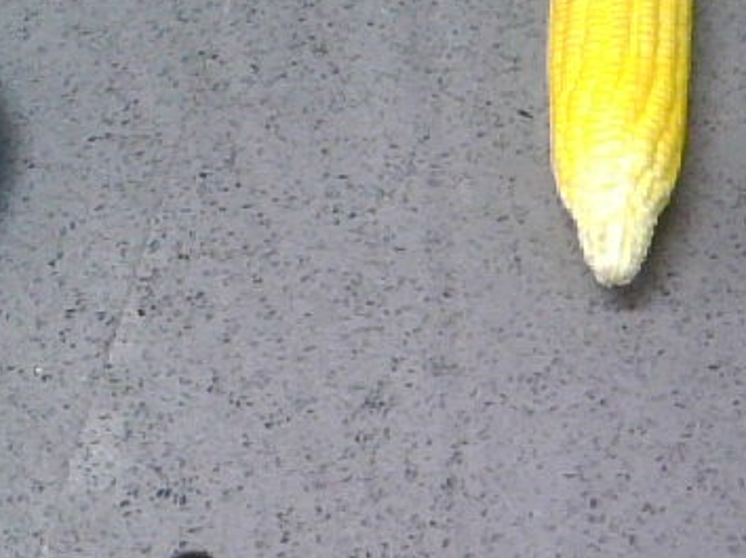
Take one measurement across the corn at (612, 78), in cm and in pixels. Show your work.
True size ~ 4.6 cm
Opposite edges: (548, 78), (688, 78)
Apparent size = 688 - 548 = 140 px
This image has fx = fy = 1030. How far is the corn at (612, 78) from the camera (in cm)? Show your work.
Distance from the camera = focal length * true size / apparent size = 1030 * 4.6 / 140 = 33.8 cm
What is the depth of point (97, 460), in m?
0.300
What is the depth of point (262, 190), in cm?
36.0
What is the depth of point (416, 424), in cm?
30.8
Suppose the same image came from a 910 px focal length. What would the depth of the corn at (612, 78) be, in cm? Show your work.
Distance from the camera = focal length * true size / apparent size = 910 * 4.6 / 140 = 29.9 cm
